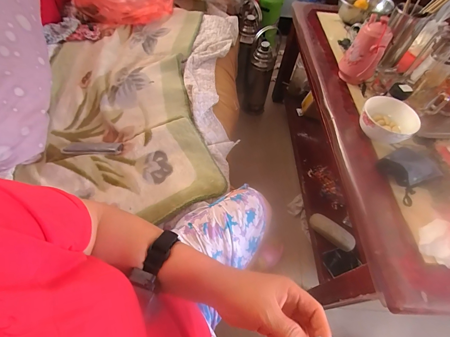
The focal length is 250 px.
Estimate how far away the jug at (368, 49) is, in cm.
72.0
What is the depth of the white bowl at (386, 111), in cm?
61.7
